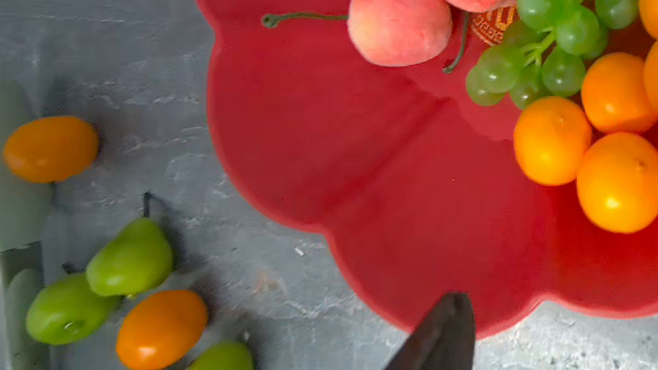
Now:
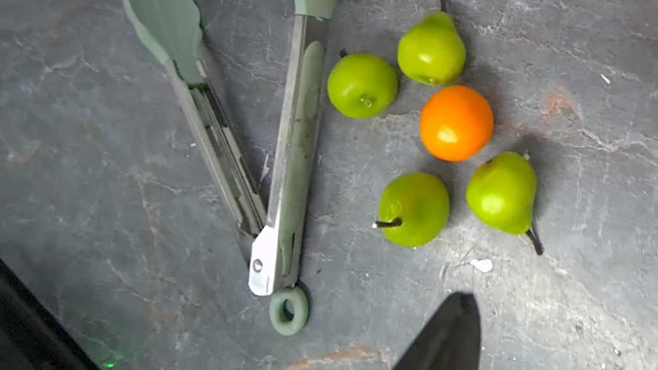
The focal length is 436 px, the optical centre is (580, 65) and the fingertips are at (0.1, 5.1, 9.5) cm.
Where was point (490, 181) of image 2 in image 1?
out of view
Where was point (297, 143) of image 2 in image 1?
out of view
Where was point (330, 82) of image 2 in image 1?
[28, 320]
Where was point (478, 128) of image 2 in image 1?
[181, 330]
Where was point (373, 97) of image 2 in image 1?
[79, 320]
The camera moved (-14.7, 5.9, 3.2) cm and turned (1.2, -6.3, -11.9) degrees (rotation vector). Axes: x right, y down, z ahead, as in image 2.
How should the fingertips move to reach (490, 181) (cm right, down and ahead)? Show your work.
Match in image 1: out of view, so can't triangulate
Depth by eye ≈ 18.8 cm
Right of the camera ≈ -3.9 cm
Down from the camera ≈ 4.7 cm
Offset = (right, down, depth) - fingertips = (-3.9, 4.7, 18.8) - (0.1, 5.1, 9.5) = (-4.0, -0.4, 9.3) cm
Between the fingers? no
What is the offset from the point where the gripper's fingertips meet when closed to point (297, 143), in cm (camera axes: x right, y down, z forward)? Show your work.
Match in image 1: out of view, so can't triangulate
Depth by eye ≈ 22.9 cm
Right of the camera ≈ -14.9 cm
Down from the camera ≈ 3.8 cm
Offset = (right, down, depth) - fingertips = (-14.9, 3.8, 22.9) - (0.1, 5.1, 9.5) = (-15.0, -1.3, 13.4) cm
Between the fingers? no
